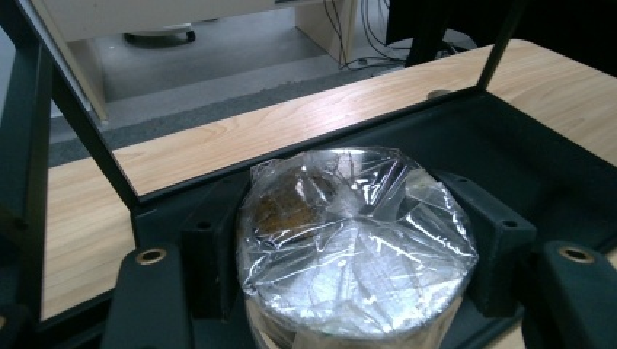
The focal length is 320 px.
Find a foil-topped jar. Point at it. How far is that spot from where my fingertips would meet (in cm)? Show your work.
Where the fingertips would meet: at (335, 196), depth: about 11.4 cm
Foil-topped jar: at (358, 256), depth: about 7.0 cm
Forward = object depth - fingertip depth = 7.0 - 11.4 = -4.4 cm
Right of the fingertips: about 0.2 cm
Down from the fingertips: about 1.1 cm
Straight-line distance = sqrt(forward^2 + right^2 + down^2) = sqrt((-4.4)^2 + 0.2^2 + 1.1^2) = 4.5 cm
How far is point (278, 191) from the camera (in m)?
0.086
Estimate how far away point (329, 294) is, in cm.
6.4
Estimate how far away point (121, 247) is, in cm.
23.3
